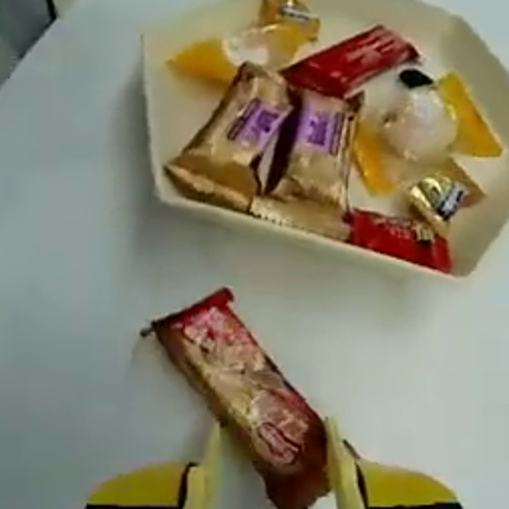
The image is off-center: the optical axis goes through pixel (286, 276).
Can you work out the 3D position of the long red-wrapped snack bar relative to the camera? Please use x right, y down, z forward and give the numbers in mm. (-12, 43, 140)
